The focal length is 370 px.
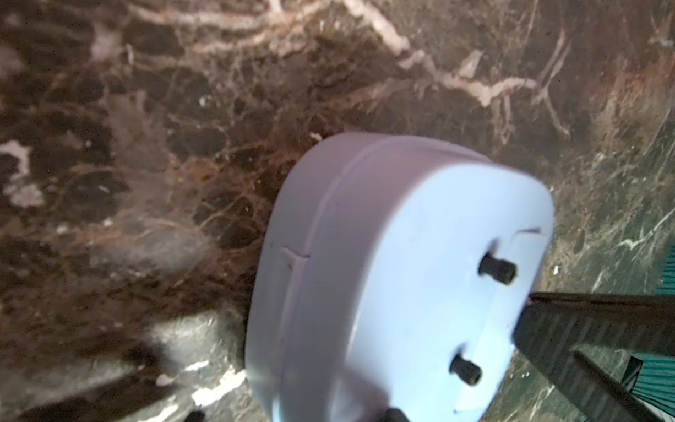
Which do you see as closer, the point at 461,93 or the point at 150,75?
the point at 150,75

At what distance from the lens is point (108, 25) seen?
2.66 inches

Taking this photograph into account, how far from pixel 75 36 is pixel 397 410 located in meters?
0.103

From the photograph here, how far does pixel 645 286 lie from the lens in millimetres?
452

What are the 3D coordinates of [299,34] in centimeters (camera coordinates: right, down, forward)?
(-1.0, -4.2, 9.5)

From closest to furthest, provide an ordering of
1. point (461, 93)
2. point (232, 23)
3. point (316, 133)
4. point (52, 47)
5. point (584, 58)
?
1. point (52, 47)
2. point (232, 23)
3. point (316, 133)
4. point (461, 93)
5. point (584, 58)

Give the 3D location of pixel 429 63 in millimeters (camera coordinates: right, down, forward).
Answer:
(30, -46, 130)

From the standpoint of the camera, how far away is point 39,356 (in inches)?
2.89

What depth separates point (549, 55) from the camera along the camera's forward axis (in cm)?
17.9

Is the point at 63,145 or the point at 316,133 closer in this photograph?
the point at 63,145

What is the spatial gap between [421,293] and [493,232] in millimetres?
27

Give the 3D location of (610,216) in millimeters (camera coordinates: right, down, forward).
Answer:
(199, 4, 302)

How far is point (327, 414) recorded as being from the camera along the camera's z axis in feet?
0.265

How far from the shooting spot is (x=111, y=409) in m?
0.088

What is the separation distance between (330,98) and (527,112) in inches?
4.52

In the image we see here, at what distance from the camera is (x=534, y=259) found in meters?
0.123

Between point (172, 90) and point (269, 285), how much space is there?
1.95 inches

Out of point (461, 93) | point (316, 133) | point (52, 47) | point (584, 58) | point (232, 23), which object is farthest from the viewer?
point (584, 58)

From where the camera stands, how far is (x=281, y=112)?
98 mm

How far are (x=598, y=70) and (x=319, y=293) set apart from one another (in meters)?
0.212

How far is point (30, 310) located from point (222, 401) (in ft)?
0.200

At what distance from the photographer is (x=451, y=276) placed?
9.5 centimetres

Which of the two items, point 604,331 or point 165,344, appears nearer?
point 165,344
